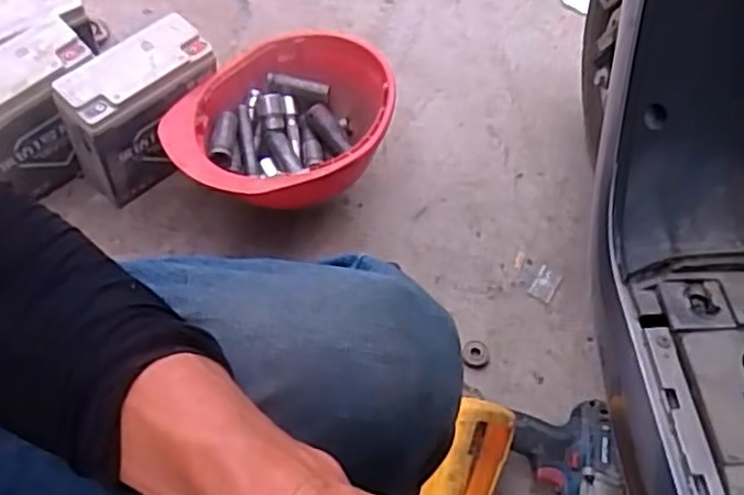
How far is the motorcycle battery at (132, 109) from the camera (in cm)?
87.5
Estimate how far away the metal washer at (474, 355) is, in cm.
83.9
